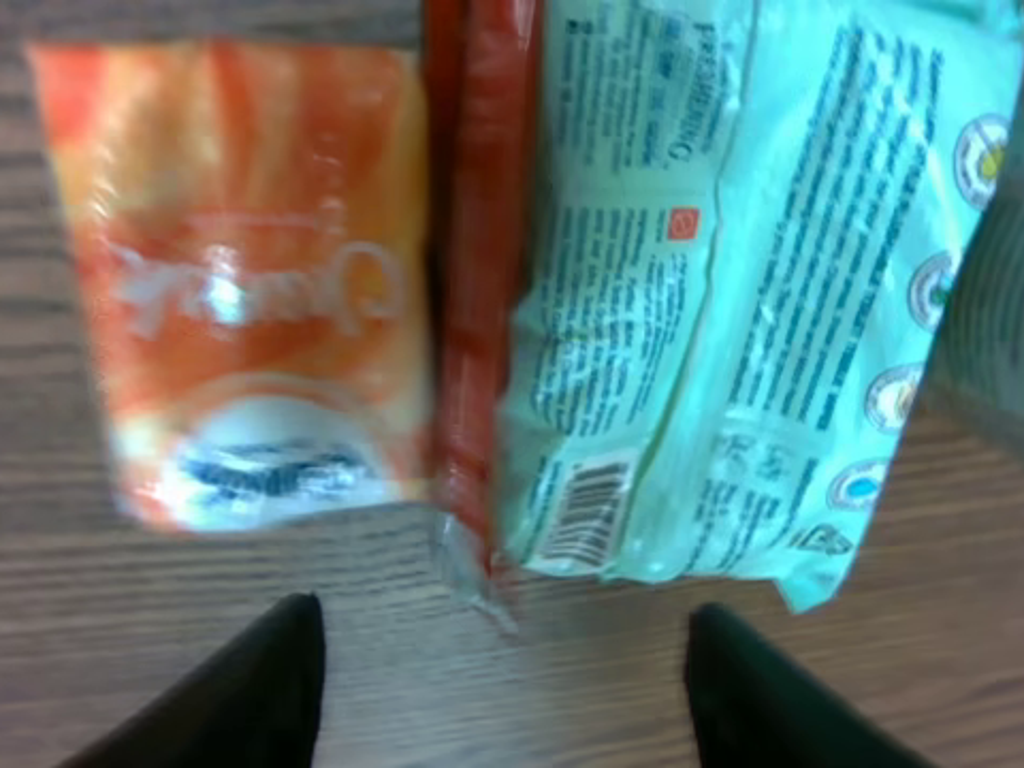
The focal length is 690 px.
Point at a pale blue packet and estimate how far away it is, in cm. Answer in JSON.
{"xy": [771, 137], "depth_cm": 10.1}
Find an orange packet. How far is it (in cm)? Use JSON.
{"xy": [242, 148], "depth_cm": 9.5}
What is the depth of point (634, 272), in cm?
10.9
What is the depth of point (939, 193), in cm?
10.1
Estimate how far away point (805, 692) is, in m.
0.07
